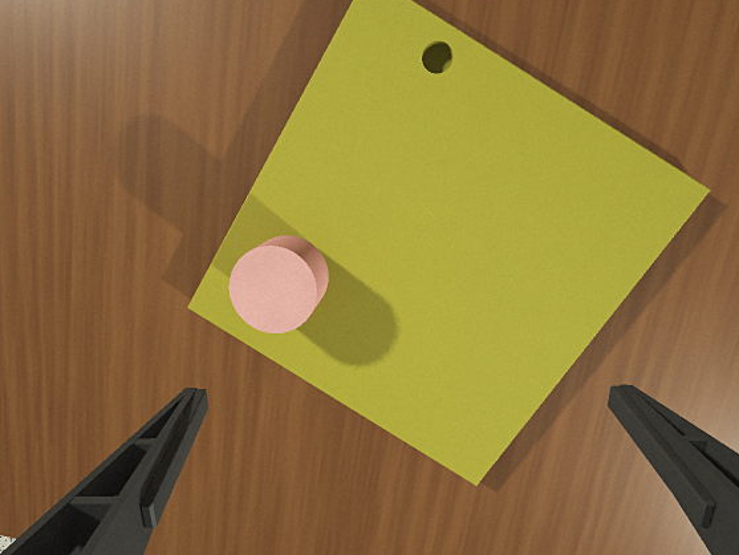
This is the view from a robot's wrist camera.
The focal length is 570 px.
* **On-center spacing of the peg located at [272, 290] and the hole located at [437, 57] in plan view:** 123 mm
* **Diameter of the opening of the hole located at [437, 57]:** 14 mm
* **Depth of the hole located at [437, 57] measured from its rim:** 9 mm
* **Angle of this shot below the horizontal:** 77°
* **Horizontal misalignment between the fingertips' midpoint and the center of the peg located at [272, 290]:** 64 mm
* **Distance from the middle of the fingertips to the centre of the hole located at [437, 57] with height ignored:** 93 mm
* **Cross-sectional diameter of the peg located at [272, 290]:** 40 mm
